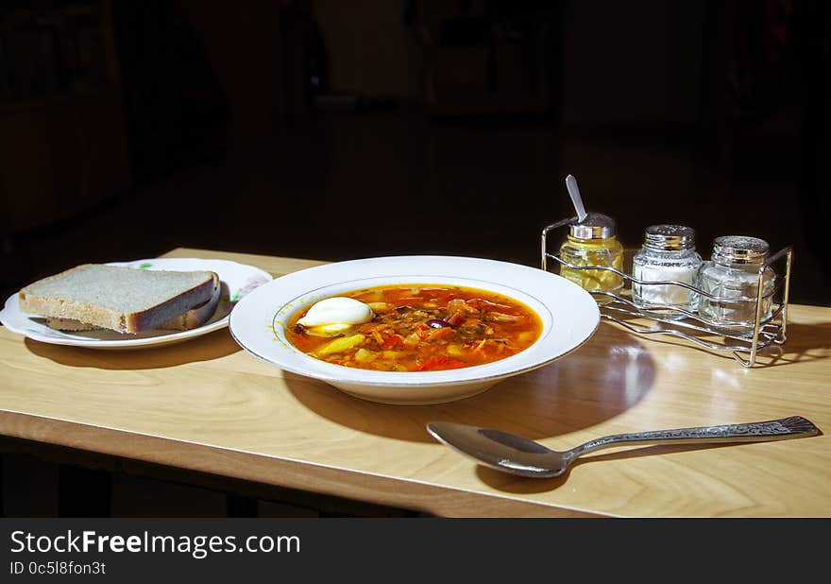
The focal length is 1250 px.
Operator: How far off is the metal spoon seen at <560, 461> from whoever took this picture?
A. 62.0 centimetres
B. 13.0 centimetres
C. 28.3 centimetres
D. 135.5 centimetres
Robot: A
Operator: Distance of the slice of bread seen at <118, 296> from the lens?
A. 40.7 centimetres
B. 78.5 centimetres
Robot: B
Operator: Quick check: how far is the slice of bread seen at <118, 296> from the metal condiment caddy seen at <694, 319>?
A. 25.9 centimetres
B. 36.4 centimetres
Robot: B
